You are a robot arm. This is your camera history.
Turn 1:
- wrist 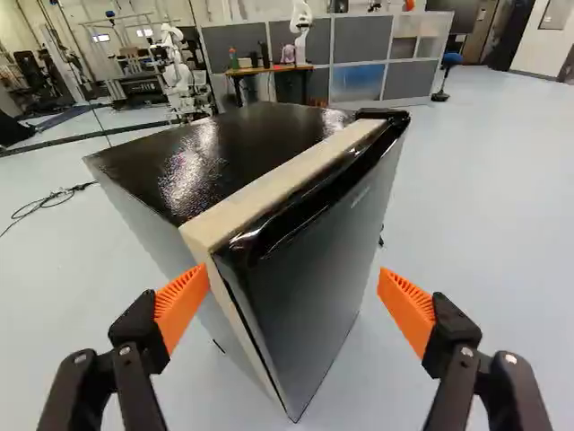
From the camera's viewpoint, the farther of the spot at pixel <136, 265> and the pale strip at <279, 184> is the spot at pixel <136, 265>.
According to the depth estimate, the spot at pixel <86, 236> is 145.7 cm from the camera.
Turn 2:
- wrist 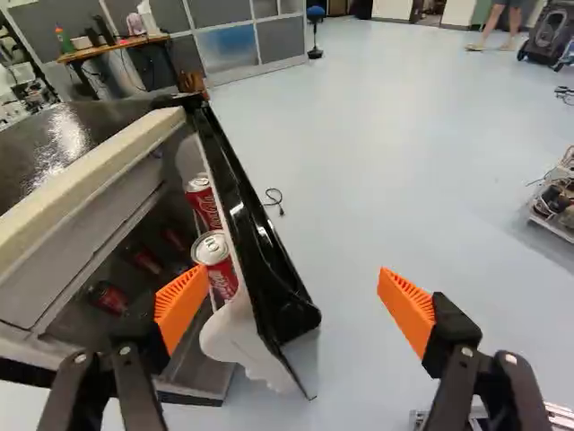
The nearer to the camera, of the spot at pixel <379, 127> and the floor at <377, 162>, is the floor at <377, 162>.
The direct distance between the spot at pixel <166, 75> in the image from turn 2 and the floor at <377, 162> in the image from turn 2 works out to 285.5 cm.
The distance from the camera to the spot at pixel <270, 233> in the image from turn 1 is 20.6 cm.
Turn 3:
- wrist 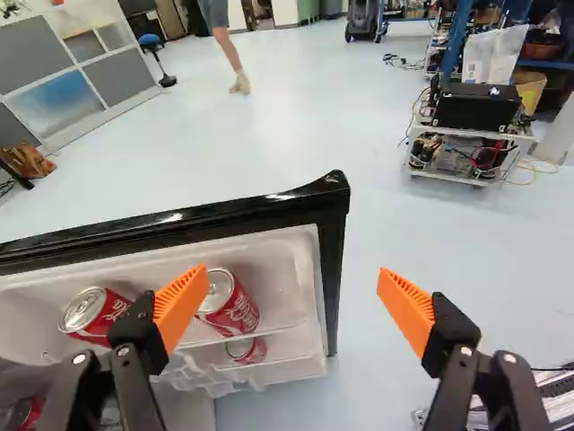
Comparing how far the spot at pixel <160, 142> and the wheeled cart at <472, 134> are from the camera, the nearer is the wheeled cart at <472, 134>.
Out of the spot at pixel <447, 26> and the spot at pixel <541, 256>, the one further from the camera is the spot at pixel <447, 26>.
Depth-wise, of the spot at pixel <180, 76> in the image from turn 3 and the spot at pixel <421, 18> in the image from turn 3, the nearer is the spot at pixel <421, 18> in the image from turn 3.
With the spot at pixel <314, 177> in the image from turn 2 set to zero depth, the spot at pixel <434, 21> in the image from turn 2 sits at 396.4 cm.
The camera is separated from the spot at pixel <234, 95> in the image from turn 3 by 284.1 cm.
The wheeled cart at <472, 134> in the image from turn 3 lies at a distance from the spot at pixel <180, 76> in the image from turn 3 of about 481.0 cm.
